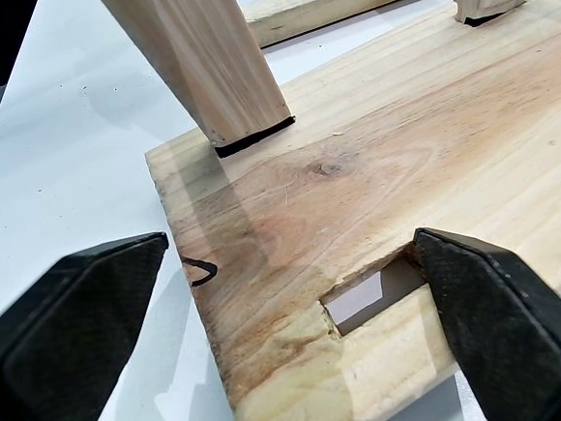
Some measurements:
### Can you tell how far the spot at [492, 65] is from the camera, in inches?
5.7 inches.

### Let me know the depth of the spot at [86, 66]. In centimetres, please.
28.8 centimetres.

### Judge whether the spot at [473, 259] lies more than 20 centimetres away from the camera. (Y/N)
N.

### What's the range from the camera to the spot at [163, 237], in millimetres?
94 millimetres.

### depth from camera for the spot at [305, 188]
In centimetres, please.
11.8 centimetres.

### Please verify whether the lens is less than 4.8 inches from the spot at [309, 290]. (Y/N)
Y.

